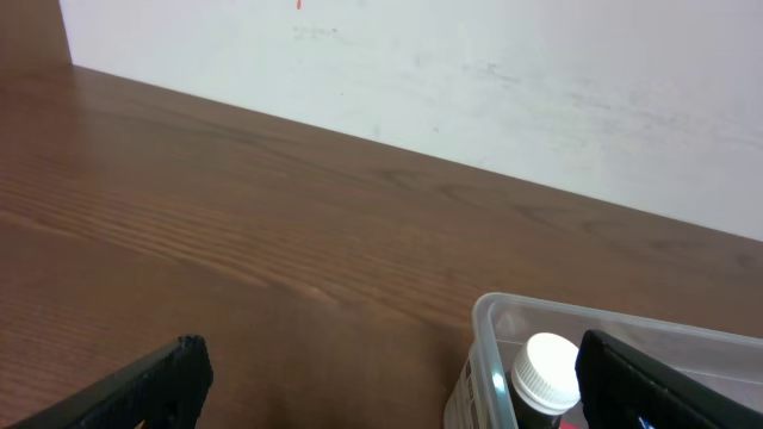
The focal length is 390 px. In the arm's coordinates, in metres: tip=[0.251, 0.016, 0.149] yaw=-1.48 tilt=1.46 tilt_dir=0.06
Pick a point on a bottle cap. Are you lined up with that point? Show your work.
Bottle cap: pixel (549, 368)
Where the gripper would land if it went straight down: below the picture
Error right in the picture ≈ 0.084 m
Error up in the picture ≈ 0.041 m
Picture right, in the arm's axes = (cos(yaw), sin(yaw)) = (cos(-1.48), sin(-1.48)) = (0.091, -0.996)
Picture up, in the arm's axes = (-sin(yaw), cos(yaw)) = (0.996, 0.091)
Move = error right * picture right + error up * picture up = 0.084 * (0.091, -0.996) + 0.041 * (0.996, 0.091) = (0.048, -0.080) m
New position = tip + move = (0.251, 0.016) + (0.048, -0.080) = (0.299, -0.064) m
Distance to move = sqrt(0.048^2 + (-0.080)^2) = 0.093 m
Lined up (within 0.02 m)? 0.093 >= 0.02, so no
